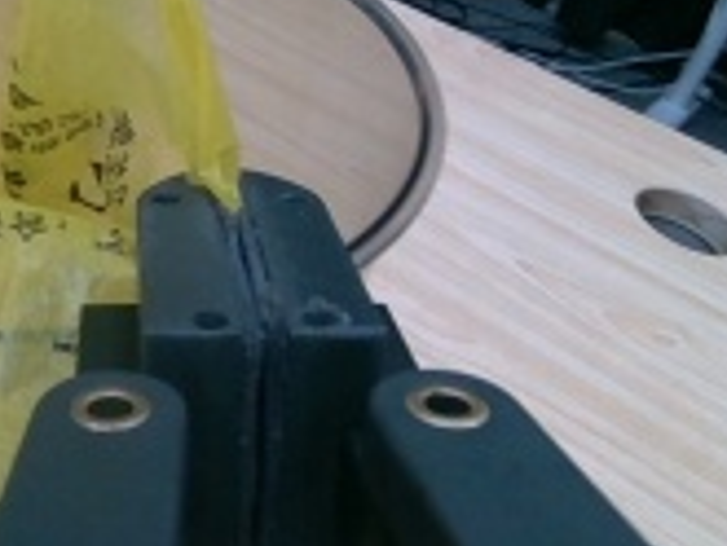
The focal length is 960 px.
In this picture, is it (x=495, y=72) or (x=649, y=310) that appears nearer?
(x=649, y=310)

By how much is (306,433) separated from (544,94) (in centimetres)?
49.9

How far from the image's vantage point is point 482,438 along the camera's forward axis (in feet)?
0.234

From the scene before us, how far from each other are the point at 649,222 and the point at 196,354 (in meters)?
0.431

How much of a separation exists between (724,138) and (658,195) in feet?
5.565

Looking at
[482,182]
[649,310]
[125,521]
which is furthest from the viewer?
[482,182]

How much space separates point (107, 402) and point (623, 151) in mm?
490

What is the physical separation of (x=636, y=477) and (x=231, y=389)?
0.298m

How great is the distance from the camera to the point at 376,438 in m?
0.072

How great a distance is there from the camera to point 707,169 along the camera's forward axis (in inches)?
21.24

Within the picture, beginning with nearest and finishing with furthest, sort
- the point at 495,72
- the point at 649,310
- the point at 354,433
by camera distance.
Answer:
1. the point at 354,433
2. the point at 649,310
3. the point at 495,72

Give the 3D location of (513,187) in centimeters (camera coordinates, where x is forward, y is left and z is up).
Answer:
(47.2, -6.7, 4.1)

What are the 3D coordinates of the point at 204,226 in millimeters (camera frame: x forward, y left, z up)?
(95, 16, 5)

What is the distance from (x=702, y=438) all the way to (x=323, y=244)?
1.034 feet

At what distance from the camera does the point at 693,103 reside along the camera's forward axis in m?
2.102

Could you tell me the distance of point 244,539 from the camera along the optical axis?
0.272 ft

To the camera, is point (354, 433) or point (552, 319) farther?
point (552, 319)

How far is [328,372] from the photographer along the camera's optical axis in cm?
8.1

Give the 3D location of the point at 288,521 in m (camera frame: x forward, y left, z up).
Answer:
(0.083, 0.007, -0.021)

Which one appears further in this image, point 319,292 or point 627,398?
point 627,398

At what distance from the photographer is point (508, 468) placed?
0.068 meters

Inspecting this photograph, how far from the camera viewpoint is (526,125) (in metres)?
0.524

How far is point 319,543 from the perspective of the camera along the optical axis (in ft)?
0.277
